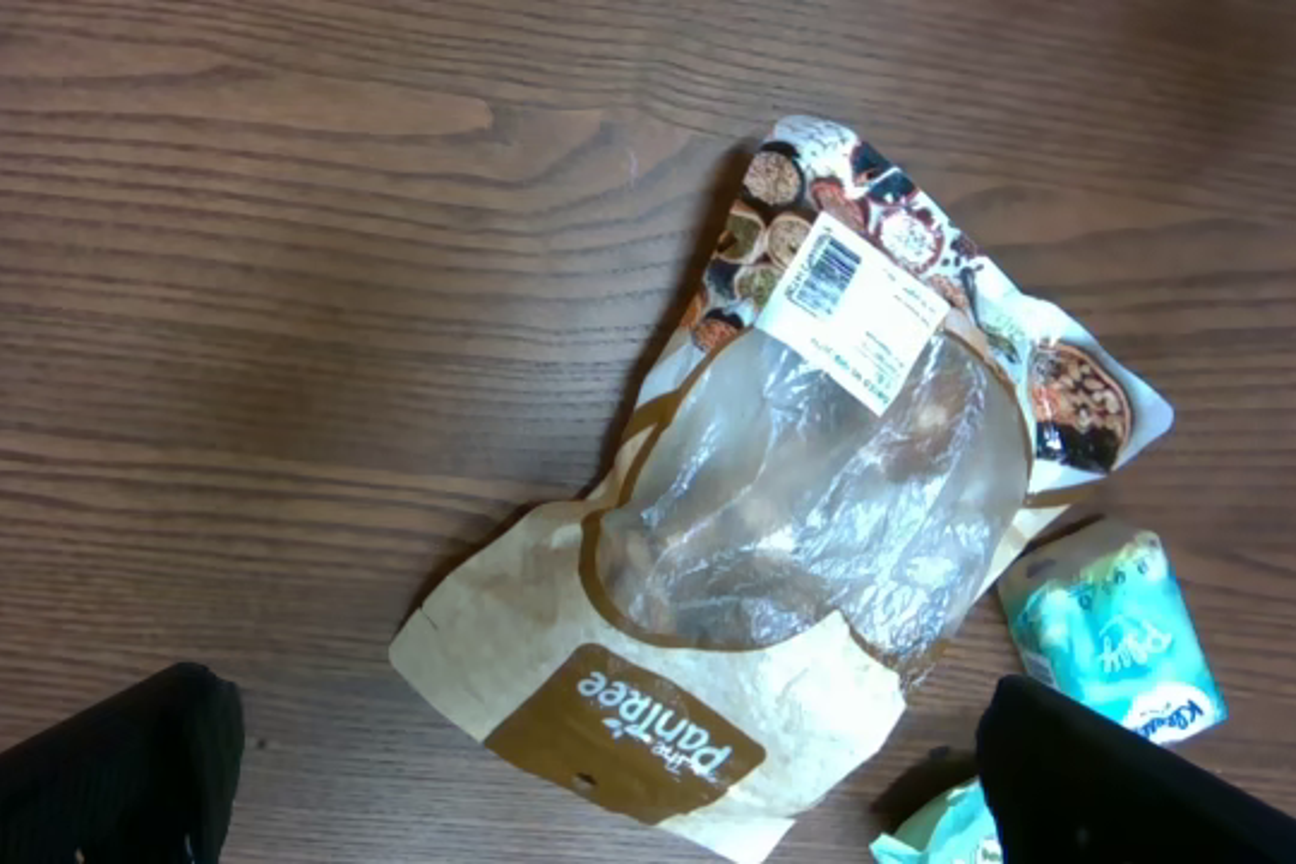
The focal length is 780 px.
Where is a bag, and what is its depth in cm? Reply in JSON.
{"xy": [793, 529], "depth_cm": 21.9}
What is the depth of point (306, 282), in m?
0.251
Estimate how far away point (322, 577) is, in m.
0.259
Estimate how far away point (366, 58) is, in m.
0.247
